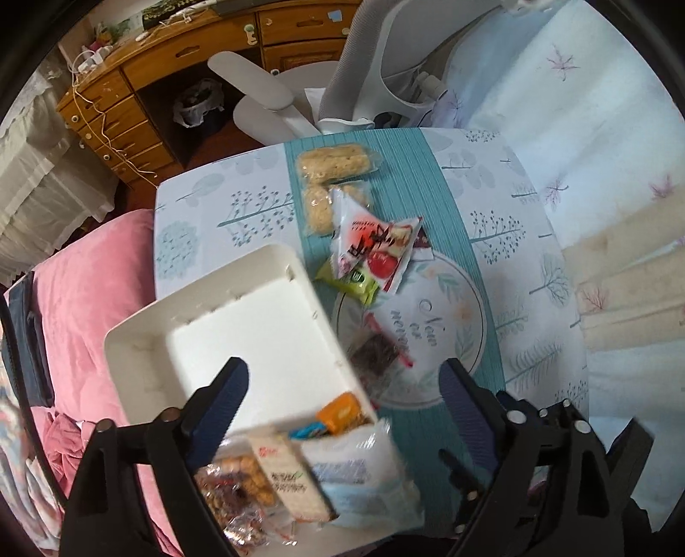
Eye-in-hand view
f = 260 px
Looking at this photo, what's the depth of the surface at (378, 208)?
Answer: 34.1 centimetres
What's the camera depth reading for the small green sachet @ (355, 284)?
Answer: 30.2 centimetres
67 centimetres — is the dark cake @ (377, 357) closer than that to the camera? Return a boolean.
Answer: true
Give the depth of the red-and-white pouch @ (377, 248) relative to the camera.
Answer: 25.8 centimetres
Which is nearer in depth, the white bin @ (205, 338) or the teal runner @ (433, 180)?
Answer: the white bin
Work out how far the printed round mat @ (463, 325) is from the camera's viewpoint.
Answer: 31.8 centimetres
